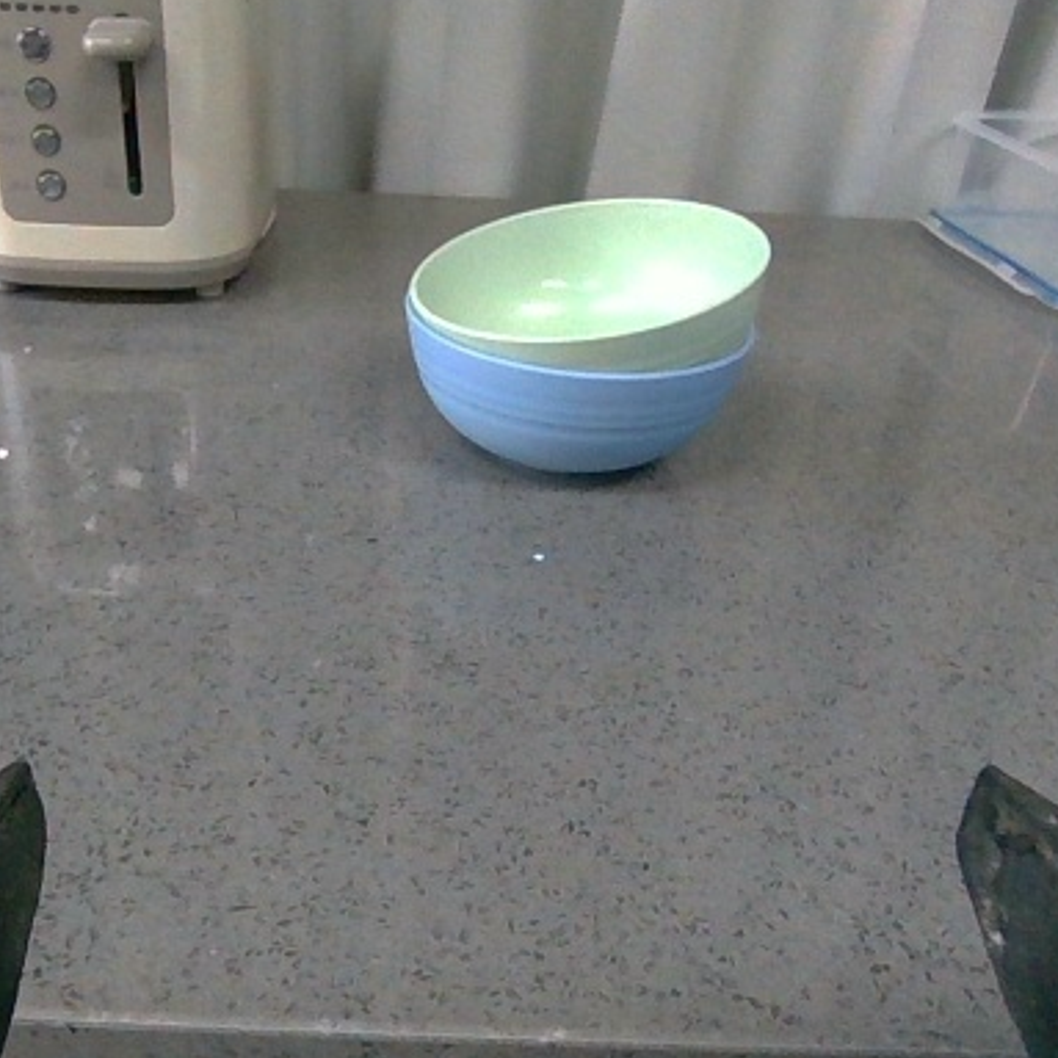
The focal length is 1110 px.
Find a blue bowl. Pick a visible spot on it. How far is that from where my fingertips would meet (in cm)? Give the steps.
Where the fingertips would meet: at (485, 807), depth: about 10.2 cm
Blue bowl: at (575, 421), depth: about 38.8 cm
Forward = object depth - fingertip depth = 38.8 - 10.2 = 28.6 cm
Right of the fingertips: about 5.7 cm
Down from the fingertips: about -7.5 cm
Total distance = sqrt(forward^2 + right^2 + down^2) = sqrt(28.6^2 + 5.7^2 + (-7.5)^2) = 30.1 cm
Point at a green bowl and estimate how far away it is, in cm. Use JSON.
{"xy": [600, 283], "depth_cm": 47.7}
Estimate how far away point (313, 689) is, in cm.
31.4
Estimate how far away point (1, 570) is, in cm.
36.0
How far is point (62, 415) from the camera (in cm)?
46.0
